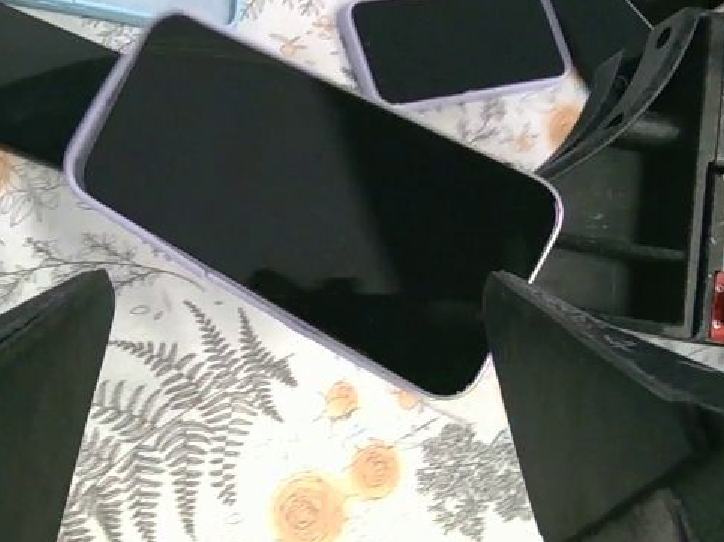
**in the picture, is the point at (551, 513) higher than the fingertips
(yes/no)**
no

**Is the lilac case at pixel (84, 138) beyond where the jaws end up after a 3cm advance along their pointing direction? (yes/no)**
yes

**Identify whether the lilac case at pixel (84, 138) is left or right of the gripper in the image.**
left

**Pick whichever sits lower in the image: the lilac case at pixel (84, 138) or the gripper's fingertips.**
the gripper's fingertips

